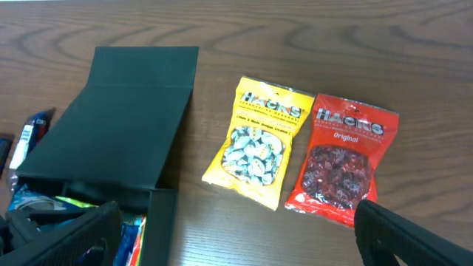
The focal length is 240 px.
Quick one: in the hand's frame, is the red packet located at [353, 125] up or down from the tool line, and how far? down 5.6 cm
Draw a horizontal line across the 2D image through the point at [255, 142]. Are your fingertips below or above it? below
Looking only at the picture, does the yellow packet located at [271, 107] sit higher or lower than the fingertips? higher
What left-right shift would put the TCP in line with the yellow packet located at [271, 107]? right 5.2 cm
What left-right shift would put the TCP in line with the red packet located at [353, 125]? right 16.0 cm
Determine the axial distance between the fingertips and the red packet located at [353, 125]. 22.7 cm
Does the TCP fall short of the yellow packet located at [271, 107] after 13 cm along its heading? yep
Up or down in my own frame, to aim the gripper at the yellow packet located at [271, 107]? down
